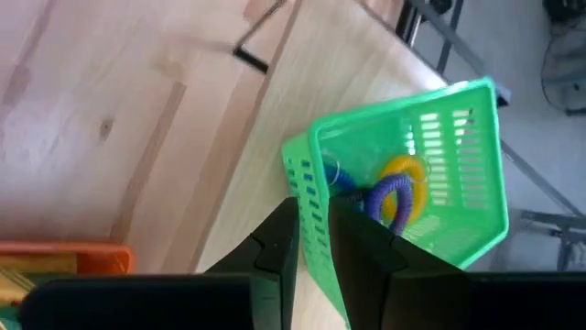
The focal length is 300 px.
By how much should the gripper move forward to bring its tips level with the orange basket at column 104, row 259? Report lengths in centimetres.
9.7

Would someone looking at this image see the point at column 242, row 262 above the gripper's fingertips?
No.

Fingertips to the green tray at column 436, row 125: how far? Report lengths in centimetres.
16.2

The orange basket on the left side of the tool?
Yes.

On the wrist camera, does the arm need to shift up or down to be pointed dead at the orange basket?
down

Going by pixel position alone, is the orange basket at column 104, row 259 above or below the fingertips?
Below.

